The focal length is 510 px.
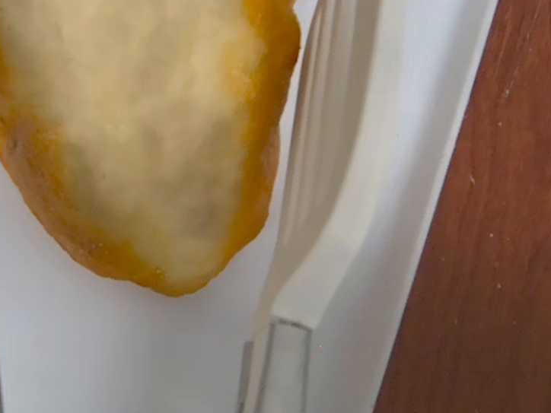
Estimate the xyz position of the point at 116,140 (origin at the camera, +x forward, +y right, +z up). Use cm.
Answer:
(10.5, -3.4, 1.3)

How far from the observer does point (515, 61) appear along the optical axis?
0.769 ft

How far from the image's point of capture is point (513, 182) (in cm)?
22.4

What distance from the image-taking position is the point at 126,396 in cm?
14.8

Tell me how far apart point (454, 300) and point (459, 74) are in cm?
7.6

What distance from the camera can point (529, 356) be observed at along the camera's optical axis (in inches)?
8.38

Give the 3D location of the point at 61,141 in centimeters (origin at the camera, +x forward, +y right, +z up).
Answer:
(10.2, -4.5, 1.3)

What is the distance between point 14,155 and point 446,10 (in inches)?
6.82

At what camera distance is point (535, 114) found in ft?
0.766

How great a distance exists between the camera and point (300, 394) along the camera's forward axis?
0.224 feet

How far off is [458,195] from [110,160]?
145 millimetres

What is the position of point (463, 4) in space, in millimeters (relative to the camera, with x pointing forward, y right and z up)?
(227, 63, 68)

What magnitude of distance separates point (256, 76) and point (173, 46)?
18 mm

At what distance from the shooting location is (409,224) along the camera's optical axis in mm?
200

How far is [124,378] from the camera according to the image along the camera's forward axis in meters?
0.149

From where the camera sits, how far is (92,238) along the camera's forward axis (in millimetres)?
108
